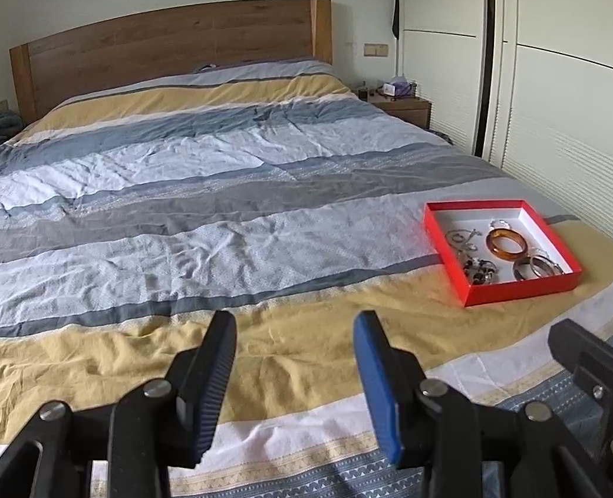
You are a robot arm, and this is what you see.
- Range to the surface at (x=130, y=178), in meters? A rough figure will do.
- Depth: 0.79 m.
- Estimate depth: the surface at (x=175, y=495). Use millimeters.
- 233 mm, roughly.
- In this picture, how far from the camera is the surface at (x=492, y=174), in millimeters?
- That's 766 mm.
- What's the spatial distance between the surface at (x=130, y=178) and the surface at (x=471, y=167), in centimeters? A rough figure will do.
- It's about 83 cm.
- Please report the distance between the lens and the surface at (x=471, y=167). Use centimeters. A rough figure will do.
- Depth: 80 cm.
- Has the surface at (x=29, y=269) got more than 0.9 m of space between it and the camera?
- No.
